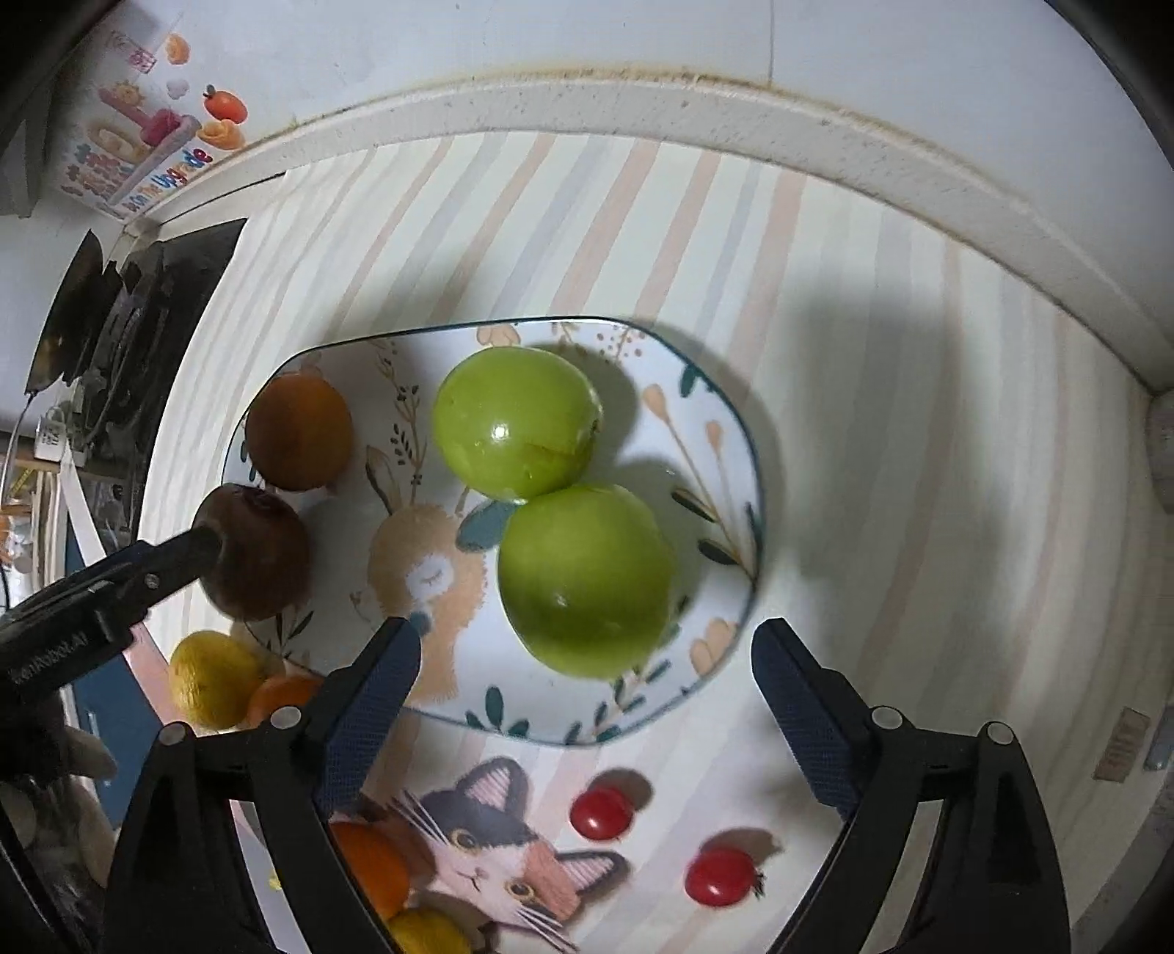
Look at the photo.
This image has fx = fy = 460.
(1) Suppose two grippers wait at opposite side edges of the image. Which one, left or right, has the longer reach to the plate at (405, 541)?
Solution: right
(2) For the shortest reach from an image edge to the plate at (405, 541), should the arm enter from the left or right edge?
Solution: left
